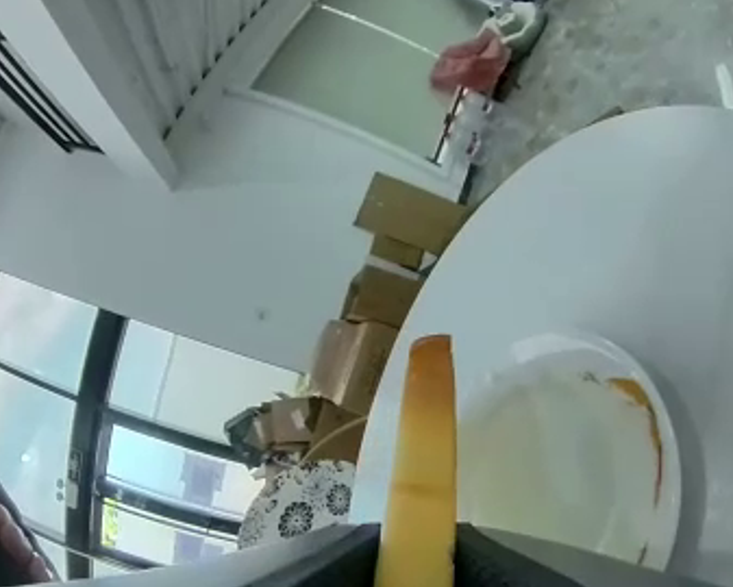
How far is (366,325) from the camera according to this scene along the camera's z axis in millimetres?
1969

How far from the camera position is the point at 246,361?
303.3cm

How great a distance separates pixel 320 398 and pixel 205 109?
9.565 feet

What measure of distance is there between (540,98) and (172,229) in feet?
11.021

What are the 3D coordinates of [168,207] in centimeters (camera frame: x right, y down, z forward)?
(-175.6, -81.0, 281.5)

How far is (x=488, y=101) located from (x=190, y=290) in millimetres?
3529

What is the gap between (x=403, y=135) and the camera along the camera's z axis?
3.530 metres

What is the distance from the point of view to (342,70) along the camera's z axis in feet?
11.639

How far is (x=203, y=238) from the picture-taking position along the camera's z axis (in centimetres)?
284.2

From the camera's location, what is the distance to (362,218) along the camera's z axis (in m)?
3.063

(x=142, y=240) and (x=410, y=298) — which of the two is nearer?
(x=410, y=298)

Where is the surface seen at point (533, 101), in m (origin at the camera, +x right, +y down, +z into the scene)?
(1.441, -1.819, 2.669)

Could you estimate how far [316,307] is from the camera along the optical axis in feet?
9.664

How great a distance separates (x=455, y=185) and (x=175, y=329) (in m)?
2.989

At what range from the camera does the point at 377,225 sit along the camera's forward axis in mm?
3044

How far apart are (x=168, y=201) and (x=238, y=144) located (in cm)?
80.6

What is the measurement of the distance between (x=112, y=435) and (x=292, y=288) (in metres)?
2.309

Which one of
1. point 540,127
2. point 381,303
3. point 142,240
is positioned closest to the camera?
point 381,303

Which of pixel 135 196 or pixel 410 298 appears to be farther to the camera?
pixel 135 196

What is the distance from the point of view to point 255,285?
2.879 m

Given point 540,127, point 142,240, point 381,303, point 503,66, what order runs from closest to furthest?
point 381,303 < point 540,127 < point 142,240 < point 503,66

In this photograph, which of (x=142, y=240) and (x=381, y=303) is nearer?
(x=381, y=303)

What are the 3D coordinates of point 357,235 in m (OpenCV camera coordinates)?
(-0.083, -0.532, 3.094)
